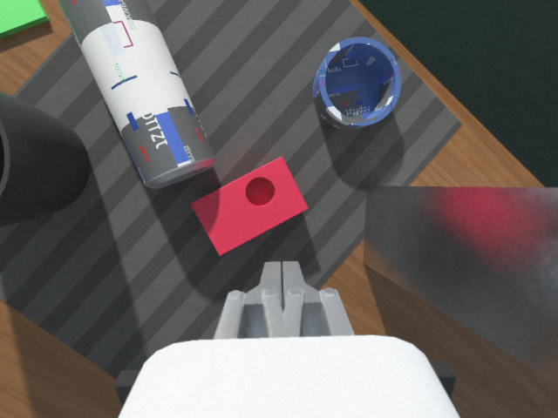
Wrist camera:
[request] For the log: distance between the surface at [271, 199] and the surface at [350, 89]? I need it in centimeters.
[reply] 11.8 cm
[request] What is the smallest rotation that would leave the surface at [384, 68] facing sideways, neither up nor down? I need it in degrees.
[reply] 3°
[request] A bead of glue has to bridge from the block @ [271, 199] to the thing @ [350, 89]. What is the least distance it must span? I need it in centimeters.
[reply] 5.1 cm
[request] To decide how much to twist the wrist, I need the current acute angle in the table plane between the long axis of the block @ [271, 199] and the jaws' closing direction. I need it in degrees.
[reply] 26°
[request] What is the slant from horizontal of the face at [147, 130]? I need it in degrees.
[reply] 10°
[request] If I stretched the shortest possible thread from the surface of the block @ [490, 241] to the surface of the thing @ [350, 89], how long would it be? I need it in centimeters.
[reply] 4.9 cm
